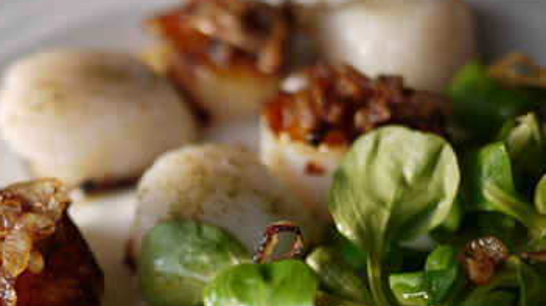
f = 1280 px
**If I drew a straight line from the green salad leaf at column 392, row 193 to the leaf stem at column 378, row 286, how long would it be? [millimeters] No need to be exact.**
17 mm

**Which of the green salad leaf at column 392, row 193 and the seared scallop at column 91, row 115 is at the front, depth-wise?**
the green salad leaf

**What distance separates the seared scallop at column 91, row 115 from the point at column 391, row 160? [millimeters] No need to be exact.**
67 mm

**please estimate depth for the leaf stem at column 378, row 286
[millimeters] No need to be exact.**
219 mm

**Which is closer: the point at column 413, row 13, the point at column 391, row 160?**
the point at column 391, row 160

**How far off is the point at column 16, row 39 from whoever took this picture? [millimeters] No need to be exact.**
299 mm

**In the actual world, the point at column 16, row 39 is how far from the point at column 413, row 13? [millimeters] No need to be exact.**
91 mm

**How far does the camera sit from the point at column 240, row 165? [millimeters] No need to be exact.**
247 mm

